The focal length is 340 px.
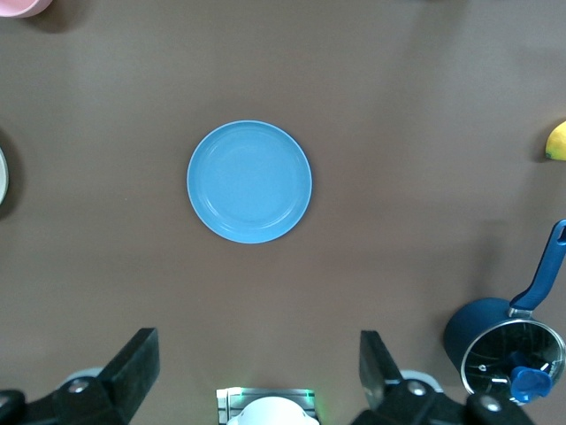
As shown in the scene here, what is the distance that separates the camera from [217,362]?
0.663 m

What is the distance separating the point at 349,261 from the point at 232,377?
1.082ft

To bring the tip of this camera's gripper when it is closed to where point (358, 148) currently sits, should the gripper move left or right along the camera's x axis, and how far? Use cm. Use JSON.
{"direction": "right", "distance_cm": 13.1}

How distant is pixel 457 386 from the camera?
0.682 m

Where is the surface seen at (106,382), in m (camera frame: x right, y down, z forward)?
(-0.059, 0.056, 0.112)

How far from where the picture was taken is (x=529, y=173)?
22.51 inches

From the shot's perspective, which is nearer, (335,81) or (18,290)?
(335,81)

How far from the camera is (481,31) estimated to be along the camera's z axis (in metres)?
0.516

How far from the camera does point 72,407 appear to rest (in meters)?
0.096

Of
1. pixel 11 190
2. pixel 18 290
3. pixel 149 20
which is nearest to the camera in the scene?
pixel 149 20

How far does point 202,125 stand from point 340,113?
8.73 inches

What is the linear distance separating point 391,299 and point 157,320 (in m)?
0.436

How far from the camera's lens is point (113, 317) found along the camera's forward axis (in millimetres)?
635

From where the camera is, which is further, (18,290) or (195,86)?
(18,290)

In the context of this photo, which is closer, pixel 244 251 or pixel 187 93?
pixel 187 93

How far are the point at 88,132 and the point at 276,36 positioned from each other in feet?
1.101

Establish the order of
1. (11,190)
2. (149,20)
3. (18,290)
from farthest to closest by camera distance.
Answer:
(18,290) > (11,190) > (149,20)

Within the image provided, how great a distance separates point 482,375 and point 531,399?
7.3cm

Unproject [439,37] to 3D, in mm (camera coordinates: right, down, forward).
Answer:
(235, -269, 518)

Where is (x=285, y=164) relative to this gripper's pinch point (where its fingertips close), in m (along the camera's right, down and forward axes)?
(0.011, -0.141, 0.397)

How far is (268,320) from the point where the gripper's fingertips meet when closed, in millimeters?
496

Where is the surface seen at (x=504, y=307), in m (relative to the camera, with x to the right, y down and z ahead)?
(0.384, 0.164, 0.594)

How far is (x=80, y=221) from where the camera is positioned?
0.588 meters

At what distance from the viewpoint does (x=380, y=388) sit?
11.6 centimetres

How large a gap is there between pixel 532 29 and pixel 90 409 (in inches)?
27.12

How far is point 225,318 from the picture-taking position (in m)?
0.637

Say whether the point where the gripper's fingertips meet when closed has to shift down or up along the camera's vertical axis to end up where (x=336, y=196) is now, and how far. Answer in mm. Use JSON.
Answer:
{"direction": "up", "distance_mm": 90}
